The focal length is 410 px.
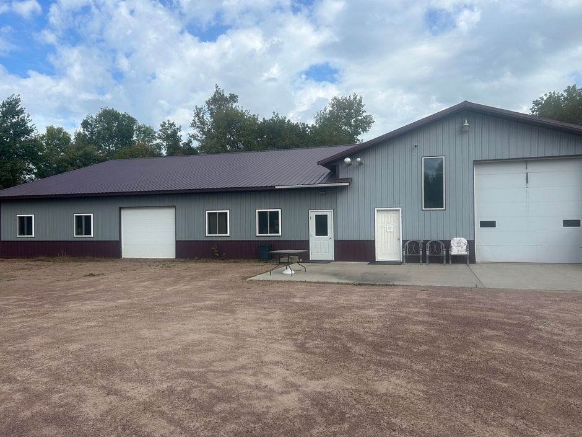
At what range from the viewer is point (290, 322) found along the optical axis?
634 cm

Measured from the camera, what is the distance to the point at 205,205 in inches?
685

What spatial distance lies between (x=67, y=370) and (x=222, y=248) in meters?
12.7

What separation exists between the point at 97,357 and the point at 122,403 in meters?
1.45

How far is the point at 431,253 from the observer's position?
14289 millimetres

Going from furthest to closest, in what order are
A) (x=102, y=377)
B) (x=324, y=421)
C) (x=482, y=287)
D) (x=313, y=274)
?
(x=313, y=274), (x=482, y=287), (x=102, y=377), (x=324, y=421)

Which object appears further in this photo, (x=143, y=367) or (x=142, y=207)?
(x=142, y=207)

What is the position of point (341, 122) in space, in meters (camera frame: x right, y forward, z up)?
(6.21, 49.91, 11.81)

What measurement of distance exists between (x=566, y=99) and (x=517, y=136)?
28989mm

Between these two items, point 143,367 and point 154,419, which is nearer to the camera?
point 154,419

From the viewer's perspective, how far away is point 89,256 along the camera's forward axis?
1881cm

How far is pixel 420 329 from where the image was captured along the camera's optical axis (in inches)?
231

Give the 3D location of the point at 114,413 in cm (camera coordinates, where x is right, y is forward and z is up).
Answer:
(-150, 346, -166)

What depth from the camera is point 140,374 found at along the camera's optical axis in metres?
4.30

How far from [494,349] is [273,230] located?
12078 millimetres

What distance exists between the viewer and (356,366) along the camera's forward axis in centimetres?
444

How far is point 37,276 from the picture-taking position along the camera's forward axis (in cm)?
1309

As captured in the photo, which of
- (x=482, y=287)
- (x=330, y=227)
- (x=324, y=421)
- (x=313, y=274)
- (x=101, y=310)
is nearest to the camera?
(x=324, y=421)

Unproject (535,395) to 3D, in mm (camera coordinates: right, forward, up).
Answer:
(2205, 3660, -1598)

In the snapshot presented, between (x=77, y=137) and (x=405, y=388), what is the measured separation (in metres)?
57.1

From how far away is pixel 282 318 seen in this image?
21.7 feet

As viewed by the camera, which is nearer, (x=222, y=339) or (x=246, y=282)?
(x=222, y=339)

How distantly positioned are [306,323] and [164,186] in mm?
13690
